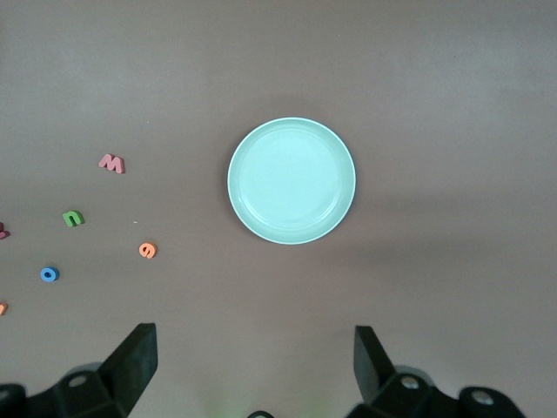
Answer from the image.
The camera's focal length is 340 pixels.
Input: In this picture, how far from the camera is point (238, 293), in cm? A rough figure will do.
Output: 59 centimeters
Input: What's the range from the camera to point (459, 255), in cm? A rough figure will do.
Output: 59 centimeters
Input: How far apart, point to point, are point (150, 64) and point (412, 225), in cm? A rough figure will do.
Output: 49 centimeters
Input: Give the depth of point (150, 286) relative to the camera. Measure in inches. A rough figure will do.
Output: 23 inches
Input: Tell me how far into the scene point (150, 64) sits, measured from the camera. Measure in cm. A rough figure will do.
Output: 50 centimeters
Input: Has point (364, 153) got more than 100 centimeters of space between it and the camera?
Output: No
